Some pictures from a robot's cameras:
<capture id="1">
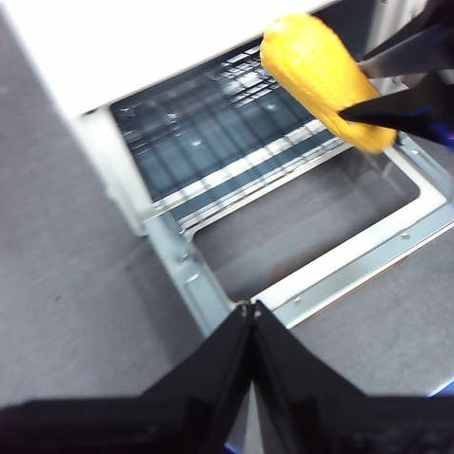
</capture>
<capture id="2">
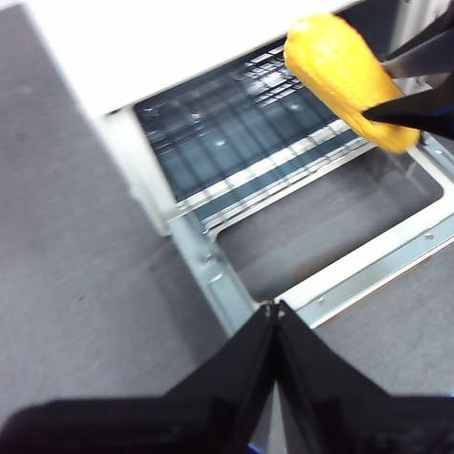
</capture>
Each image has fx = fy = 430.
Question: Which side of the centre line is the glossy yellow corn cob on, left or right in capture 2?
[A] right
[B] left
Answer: A

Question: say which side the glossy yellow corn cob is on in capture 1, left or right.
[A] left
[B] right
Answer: B

